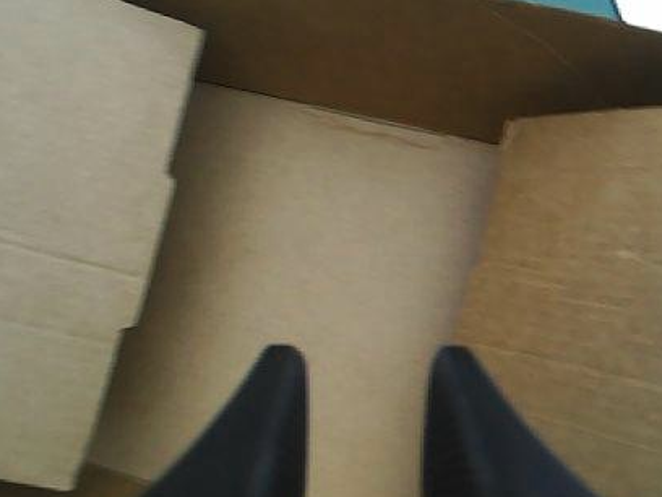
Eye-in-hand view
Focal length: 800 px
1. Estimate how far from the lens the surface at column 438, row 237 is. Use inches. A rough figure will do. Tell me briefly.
The surface at column 438, row 237 appears at a camera distance of 14 inches.
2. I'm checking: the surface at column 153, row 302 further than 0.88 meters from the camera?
no
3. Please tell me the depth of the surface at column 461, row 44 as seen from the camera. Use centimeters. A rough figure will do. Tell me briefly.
The camera sees the surface at column 461, row 44 at a depth of 27 centimeters.
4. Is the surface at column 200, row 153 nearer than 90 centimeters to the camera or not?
yes
